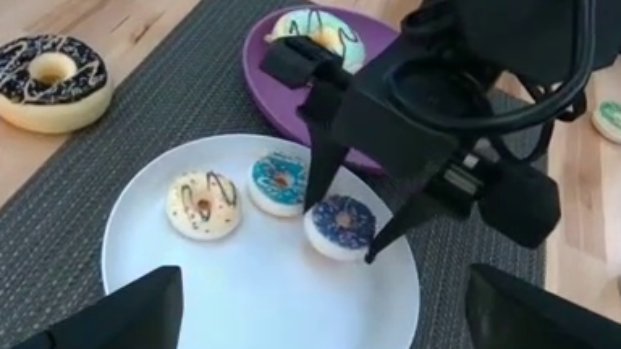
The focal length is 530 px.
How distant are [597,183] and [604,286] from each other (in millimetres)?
123

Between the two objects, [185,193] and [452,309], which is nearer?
[185,193]

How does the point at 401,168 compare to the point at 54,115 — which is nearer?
the point at 401,168

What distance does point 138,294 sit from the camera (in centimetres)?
8.6

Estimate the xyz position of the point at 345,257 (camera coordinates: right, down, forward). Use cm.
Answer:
(2.2, 5.3, 33.5)

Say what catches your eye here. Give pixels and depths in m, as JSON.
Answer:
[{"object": "purple plate", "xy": [280, 102], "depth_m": 0.430}, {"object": "white plate", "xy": [245, 309], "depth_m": 0.311}, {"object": "tan donut", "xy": [202, 206], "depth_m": 0.330}, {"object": "teal donut", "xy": [280, 181], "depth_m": 0.361}]

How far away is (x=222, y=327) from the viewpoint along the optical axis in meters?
0.299

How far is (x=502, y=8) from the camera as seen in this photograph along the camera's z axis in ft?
0.654

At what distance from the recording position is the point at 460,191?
292mm

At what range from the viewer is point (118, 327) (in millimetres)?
74

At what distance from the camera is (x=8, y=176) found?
1.052 feet

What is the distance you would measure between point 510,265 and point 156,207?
0.877ft

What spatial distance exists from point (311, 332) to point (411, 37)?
0.582 feet

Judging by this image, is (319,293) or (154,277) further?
(319,293)

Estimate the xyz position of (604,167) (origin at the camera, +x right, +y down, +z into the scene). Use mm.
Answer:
(287, -6, 528)

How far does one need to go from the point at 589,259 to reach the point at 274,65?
0.312m

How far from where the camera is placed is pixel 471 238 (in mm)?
412

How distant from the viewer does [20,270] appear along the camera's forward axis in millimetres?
286
